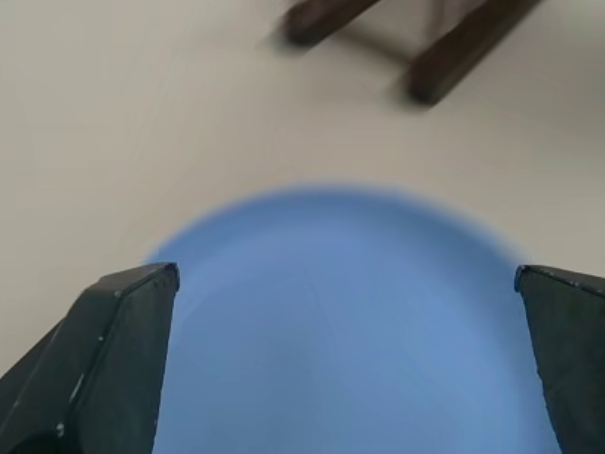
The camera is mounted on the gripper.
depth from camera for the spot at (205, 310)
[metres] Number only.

0.248

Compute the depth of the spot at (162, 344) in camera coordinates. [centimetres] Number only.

9.5

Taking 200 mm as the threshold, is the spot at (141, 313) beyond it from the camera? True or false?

False.

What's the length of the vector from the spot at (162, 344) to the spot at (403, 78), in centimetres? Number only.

29.4

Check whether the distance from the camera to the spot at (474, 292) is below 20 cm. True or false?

False.

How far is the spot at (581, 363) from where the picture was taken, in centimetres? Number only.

8.3

